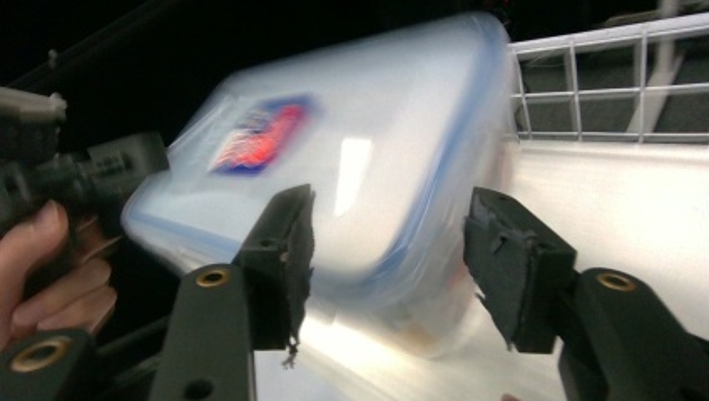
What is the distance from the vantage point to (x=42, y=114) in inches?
9.85

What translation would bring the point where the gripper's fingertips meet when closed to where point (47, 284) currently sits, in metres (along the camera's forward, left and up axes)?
(0.113, 0.200, -0.047)

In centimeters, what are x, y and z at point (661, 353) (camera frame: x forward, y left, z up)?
(5.2, -4.4, -2.2)

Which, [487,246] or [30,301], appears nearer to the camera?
[487,246]

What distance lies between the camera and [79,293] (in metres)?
0.234

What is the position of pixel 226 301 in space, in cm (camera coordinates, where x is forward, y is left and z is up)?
(6.2, 2.2, -1.7)

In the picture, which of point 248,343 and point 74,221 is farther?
point 74,221

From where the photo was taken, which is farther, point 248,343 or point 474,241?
point 474,241

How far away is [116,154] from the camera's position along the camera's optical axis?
204mm

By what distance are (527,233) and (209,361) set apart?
65 millimetres

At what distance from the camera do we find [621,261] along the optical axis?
12.84 inches

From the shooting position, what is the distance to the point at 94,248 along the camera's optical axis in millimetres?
251

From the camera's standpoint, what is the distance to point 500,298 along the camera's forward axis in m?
0.084

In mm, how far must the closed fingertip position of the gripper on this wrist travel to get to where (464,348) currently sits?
260

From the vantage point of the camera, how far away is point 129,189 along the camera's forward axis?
0.212 m

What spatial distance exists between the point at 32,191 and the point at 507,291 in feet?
0.763

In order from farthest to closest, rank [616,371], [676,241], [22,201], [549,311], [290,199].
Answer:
[676,241], [22,201], [290,199], [549,311], [616,371]

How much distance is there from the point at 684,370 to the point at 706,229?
0.372m

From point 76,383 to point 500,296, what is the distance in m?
0.080

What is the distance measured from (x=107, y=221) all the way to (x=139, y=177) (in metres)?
0.073

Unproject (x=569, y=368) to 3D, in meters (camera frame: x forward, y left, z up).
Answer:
(0.068, -0.040, -0.032)

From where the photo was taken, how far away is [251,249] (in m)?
0.073

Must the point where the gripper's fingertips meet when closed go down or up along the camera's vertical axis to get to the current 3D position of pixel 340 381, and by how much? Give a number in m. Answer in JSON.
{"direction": "down", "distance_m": 0.172}

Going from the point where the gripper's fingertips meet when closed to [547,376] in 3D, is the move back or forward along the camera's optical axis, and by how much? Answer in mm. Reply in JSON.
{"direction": "forward", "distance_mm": 165}

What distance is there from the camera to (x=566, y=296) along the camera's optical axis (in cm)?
7.1

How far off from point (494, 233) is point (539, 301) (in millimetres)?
19

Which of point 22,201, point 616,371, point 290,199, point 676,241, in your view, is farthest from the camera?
point 676,241
